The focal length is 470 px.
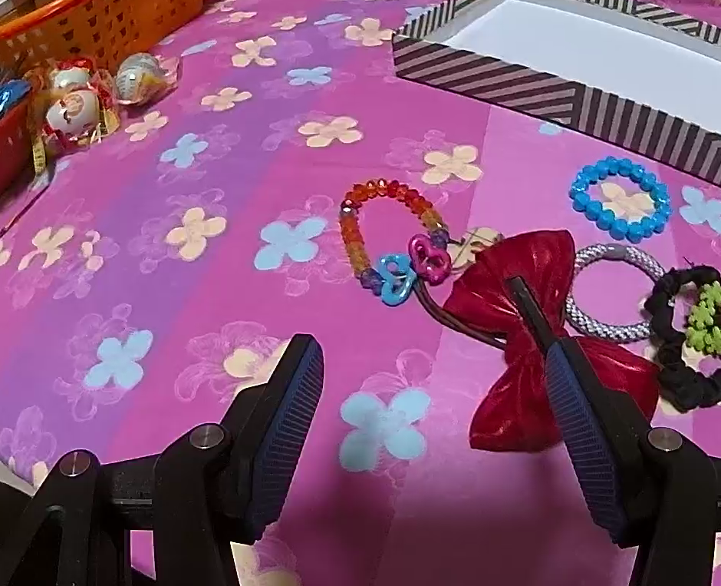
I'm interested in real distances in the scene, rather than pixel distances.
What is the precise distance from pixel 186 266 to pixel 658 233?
0.262m

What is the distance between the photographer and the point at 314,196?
0.891ft

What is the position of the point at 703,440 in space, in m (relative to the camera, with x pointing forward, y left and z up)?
(0.153, -0.139, -0.068)

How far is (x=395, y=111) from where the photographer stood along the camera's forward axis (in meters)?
0.316

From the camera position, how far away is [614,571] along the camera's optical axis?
0.133m

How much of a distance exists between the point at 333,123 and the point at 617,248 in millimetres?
207

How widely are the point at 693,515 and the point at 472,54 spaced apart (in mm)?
306

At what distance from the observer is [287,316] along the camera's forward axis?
0.223 m

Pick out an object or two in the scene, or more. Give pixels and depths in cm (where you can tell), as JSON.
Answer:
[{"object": "pink flowered bedspread", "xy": [132, 223], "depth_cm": 28.0}, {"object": "orange bead bracelet", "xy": [354, 239]}, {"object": "blue bead bracelet", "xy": [581, 193]}, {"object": "black scrunchie", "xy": [691, 384], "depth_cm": 15.9}, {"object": "green bead bracelet", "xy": [706, 322]}, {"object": "red bow", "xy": [492, 315], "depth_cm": 19.4}]

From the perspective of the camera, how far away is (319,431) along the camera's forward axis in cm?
18.8

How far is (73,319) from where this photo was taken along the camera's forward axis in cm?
23.9

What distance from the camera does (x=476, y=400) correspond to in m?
0.185

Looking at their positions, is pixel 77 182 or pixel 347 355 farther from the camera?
pixel 77 182

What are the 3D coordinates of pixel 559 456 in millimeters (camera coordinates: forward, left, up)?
(165, -74, -66)

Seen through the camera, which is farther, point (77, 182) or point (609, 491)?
point (77, 182)

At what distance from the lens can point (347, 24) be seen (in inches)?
16.38

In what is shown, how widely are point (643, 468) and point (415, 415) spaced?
12.2cm

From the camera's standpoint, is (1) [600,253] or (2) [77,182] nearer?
(1) [600,253]
